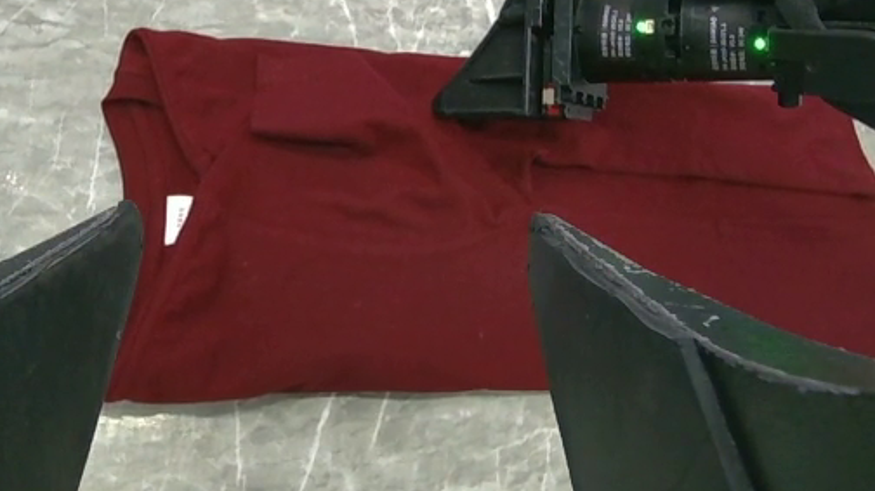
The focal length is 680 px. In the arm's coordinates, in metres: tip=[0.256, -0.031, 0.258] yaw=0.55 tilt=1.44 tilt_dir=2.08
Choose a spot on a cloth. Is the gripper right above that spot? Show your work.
Cloth: at (348, 257)
Spot straight below the gripper: (206, 416)
Offset right in the picture ≈ 0.071 m
Offset up in the picture ≈ 0.094 m
Picture right, in the arm's axes = (cos(yaw), sin(yaw)) = (cos(0.55), sin(0.55)) = (0.853, 0.523)
Picture up, in the arm's axes = (-sin(yaw), cos(yaw)) = (-0.523, 0.853)
Move = offset right × picture right + offset up × picture up = 0.071 × (0.853, 0.523) + 0.094 × (-0.523, 0.853) = (0.011, 0.117) m
New position = tip + move = (0.256, -0.031) + (0.011, 0.117) = (0.267, 0.086) m
Distance to move = √(0.011² + 0.117²) = 0.118 m
Lined up (within 0.02 m)? 0.118 ≥ 0.02, so no
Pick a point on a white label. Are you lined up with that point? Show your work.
White label: at (177, 209)
Spot straight below the gripper: (206, 416)
Offset right in the picture ≈ -0.032 m
Offset up in the picture ≈ 0.111 m
Picture right, in the arm's axes = (cos(yaw), sin(yaw)) = (cos(0.55), sin(0.55)) = (0.853, 0.523)
Picture up, in the arm's axes = (-sin(yaw), cos(yaw)) = (-0.523, 0.853)
Move = offset right × picture right + offset up × picture up = -0.032 × (0.853, 0.523) + 0.111 × (-0.523, 0.853) = (-0.085, 0.078) m
New position = tip + move = (0.256, -0.031) + (-0.085, 0.078) = (0.171, 0.047) m
Distance to move = √((-0.085)² + 0.078²) = 0.115 m
Lined up (within 0.02 m)? 0.115 ≥ 0.02, so no
